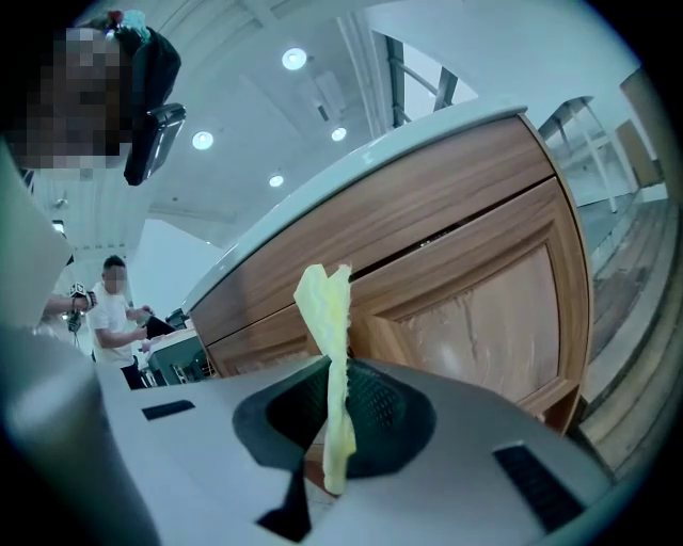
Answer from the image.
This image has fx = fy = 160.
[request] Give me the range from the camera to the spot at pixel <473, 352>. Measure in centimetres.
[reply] 11.0cm, roughly.
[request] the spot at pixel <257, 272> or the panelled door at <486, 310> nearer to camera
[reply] That's the panelled door at <486, 310>.
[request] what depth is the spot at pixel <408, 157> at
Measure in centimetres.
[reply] Approximately 10.5cm.
